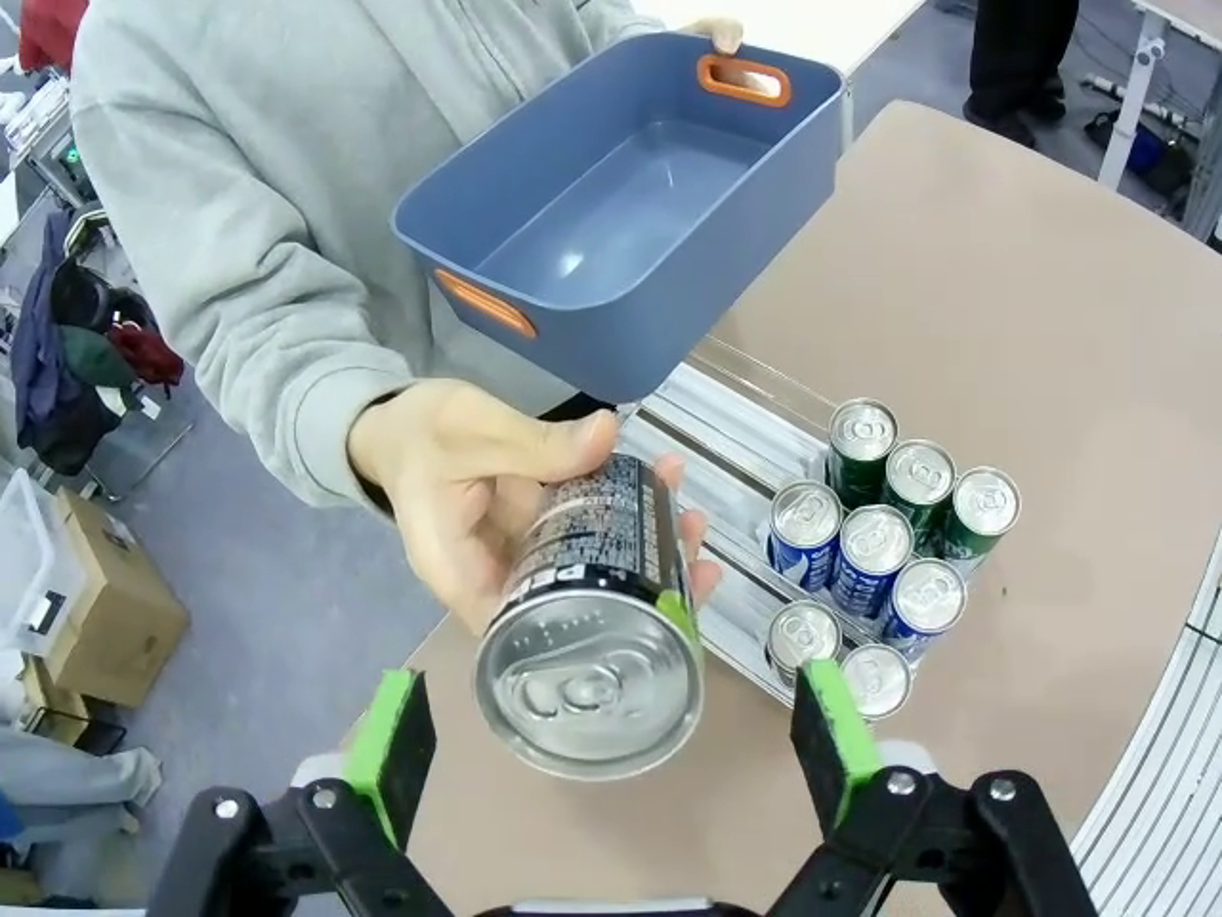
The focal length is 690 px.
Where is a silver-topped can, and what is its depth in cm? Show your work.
Pixel: (804, 520)
Opposite edges: (771, 529), (836, 541)
Apparent span = √((836 - 771)² + (541 - 529)²) = 66 px
Actual span ≈ 4.7 cm
Distance from the camera = focal length · actual span / apparent span = 690 · 4.7 / 66 = 49.1 cm
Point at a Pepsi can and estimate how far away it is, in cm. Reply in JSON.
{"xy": [927, 602], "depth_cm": 42.0}
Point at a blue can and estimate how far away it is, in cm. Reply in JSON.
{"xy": [875, 533], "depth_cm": 45.0}
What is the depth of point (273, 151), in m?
0.41
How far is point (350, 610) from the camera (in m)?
1.68
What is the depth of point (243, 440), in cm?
205.1
